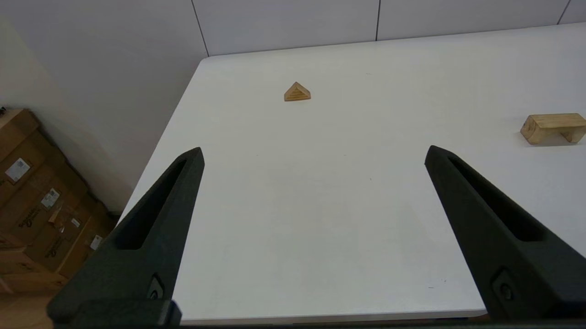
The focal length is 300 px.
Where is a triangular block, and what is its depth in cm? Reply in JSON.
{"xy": [297, 92], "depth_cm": 52.5}
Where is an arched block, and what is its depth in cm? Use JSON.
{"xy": [553, 128], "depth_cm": 37.6}
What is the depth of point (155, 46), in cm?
69.0
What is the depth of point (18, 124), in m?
0.837
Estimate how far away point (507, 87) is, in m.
0.505
